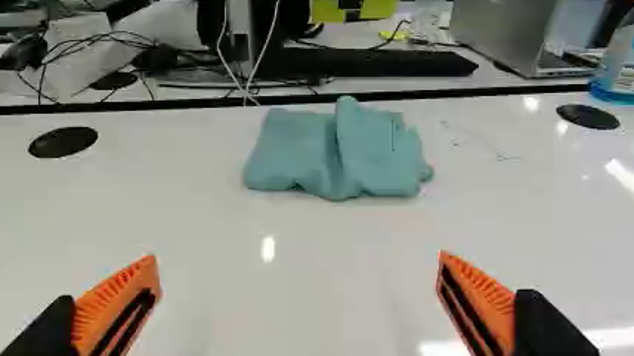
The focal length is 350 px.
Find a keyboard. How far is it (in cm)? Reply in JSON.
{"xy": [288, 62], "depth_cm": 68.1}
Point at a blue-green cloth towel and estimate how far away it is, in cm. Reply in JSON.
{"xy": [353, 151], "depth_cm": 44.7}
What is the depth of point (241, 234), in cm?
35.4
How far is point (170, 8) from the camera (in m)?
0.703
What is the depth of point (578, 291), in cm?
31.0
